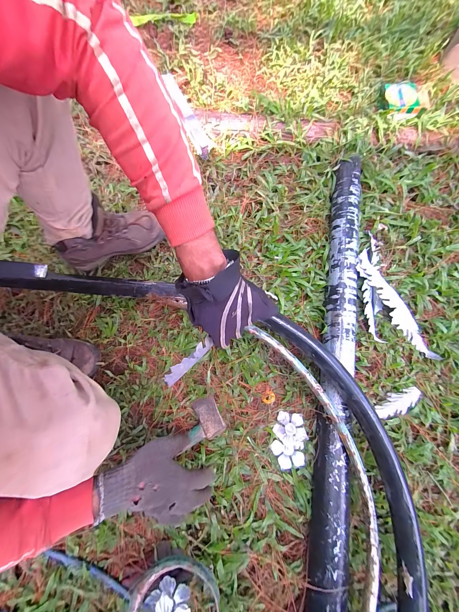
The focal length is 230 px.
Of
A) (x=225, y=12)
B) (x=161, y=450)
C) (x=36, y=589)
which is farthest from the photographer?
(x=225, y=12)

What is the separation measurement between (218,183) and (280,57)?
57.3 centimetres

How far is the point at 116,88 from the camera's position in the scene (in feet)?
0.613

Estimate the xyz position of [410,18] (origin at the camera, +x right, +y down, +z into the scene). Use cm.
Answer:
(70.1, -111.1, 89.7)

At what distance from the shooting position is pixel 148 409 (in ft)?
1.892

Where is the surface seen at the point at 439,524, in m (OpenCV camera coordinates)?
(0.461, 0.481, 0.510)

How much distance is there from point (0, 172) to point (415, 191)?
986 millimetres

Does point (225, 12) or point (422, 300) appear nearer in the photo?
point (422, 300)

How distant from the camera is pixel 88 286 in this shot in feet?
1.821

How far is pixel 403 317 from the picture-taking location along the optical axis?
61.8 centimetres

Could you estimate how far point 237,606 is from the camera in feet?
1.494

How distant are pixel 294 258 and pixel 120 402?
23.29 inches

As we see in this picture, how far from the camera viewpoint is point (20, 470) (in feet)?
0.804

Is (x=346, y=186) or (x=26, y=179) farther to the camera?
(x=346, y=186)

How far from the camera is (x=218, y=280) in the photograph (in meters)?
0.286

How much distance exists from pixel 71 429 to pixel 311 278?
1.955 ft

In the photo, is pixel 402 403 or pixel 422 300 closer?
pixel 402 403

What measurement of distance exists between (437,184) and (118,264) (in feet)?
3.285

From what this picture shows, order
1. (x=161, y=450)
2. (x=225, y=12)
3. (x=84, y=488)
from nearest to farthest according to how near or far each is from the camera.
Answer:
(x=84, y=488) → (x=161, y=450) → (x=225, y=12)

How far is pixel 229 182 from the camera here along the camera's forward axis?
75.0cm

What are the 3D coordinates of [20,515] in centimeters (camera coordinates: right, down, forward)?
(-26.2, 26.3, 29.1)

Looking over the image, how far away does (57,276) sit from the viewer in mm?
553

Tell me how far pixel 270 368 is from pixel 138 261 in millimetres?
482
